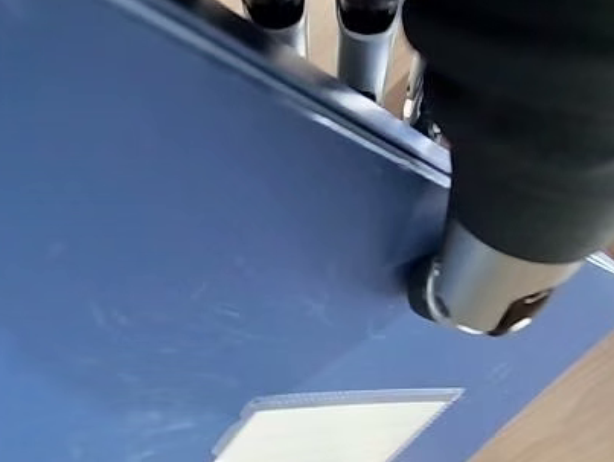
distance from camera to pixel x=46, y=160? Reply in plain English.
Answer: The photo places pixel x=46, y=160 at a depth of 0.066 m.
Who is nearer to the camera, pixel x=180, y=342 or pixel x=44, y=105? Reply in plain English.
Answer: Looking at pixel x=180, y=342 and pixel x=44, y=105, what sits nearer the lens is pixel x=44, y=105.
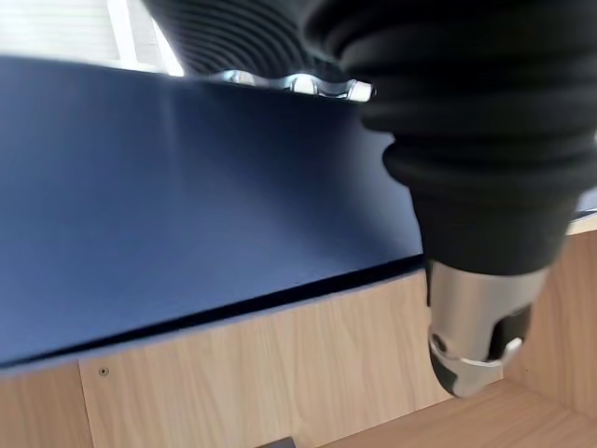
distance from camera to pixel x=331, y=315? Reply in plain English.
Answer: The photo places pixel x=331, y=315 at a depth of 0.494 m.
